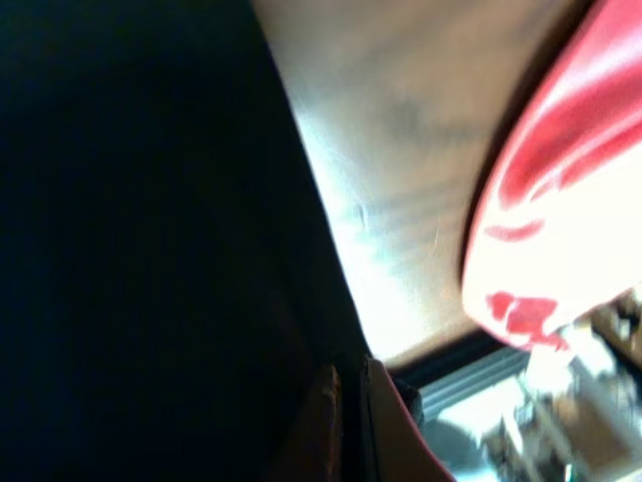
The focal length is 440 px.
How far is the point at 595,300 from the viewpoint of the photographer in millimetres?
323

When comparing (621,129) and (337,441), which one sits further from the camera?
(621,129)

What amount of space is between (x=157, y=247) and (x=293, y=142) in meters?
0.065

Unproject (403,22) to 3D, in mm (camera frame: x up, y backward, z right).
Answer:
(71, -138, 27)

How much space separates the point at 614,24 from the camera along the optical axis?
0.472ft

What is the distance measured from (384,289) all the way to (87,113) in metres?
0.158

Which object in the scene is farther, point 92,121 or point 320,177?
point 320,177

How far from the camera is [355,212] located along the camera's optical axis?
0.619ft

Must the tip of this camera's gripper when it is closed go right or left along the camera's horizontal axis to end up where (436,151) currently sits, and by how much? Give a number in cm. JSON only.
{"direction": "right", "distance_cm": 4.3}

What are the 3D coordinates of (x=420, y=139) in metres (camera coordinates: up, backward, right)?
(0.041, -0.172, 0.040)

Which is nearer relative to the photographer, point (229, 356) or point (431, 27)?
point (431, 27)

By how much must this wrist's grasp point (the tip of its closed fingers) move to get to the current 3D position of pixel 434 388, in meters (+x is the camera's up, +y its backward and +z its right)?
(-0.070, -0.208, 0.074)

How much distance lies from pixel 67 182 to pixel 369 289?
144 millimetres

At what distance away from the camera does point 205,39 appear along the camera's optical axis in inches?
4.98

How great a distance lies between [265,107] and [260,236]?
0.051 metres

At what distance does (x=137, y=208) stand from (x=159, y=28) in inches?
2.43

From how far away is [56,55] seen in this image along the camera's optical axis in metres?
0.120

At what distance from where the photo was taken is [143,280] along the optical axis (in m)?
0.172

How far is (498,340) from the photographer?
30.3 cm

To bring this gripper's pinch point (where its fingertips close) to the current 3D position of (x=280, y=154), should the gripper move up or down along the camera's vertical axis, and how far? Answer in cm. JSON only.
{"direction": "up", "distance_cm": 6.5}

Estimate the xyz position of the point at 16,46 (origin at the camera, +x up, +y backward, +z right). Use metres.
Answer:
(0.050, -0.116, -0.078)

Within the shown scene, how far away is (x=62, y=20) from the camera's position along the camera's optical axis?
0.115m

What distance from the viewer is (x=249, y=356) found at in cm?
18.5

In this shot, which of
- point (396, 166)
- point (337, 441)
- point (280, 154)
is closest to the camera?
point (337, 441)

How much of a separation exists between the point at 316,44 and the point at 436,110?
0.183ft

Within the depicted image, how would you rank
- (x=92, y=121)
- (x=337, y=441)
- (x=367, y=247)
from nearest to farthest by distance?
1. (x=337, y=441)
2. (x=92, y=121)
3. (x=367, y=247)

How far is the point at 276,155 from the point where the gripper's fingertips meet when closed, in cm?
9.3
